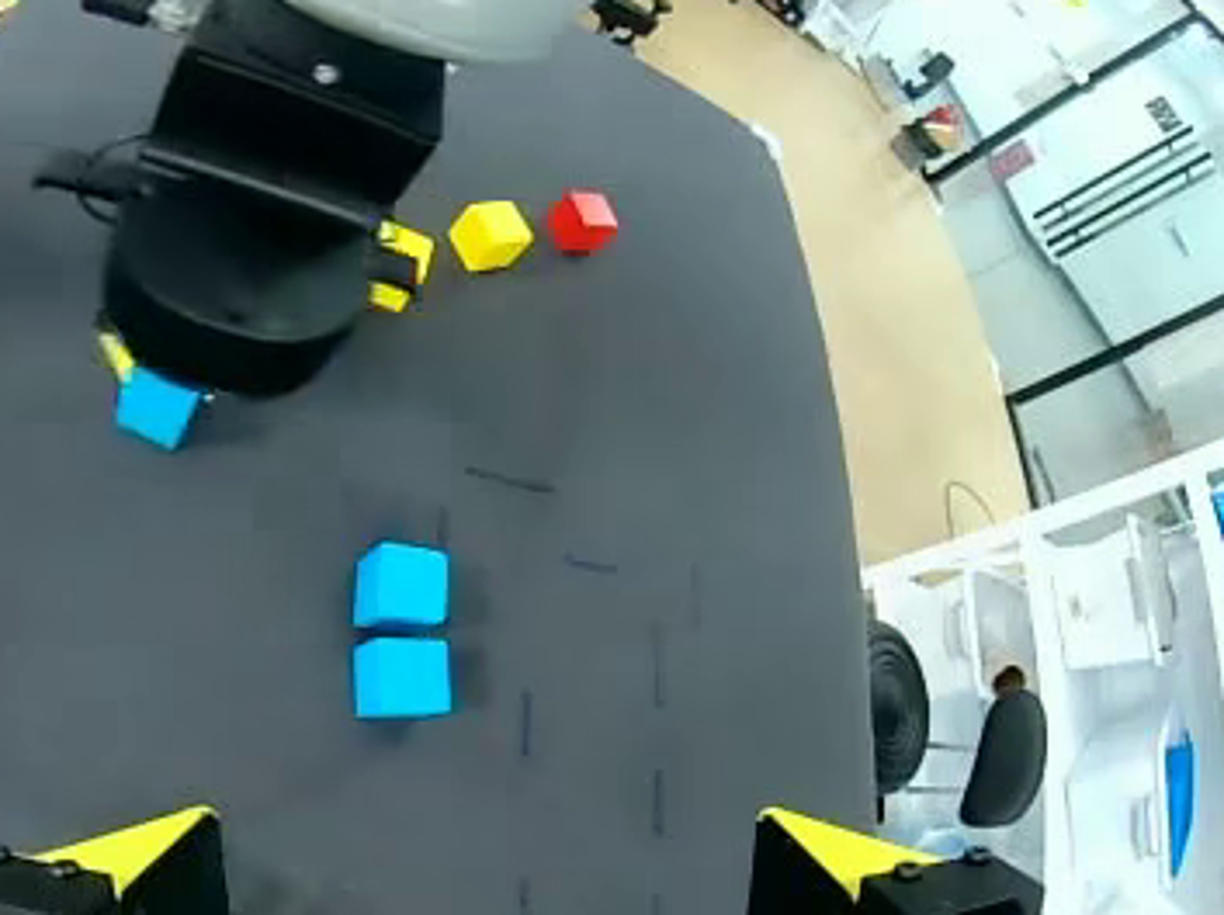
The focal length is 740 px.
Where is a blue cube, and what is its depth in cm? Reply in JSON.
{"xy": [403, 677], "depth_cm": 28.8}
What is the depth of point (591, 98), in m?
0.52
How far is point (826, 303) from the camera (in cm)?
219.3
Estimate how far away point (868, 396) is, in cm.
215.5
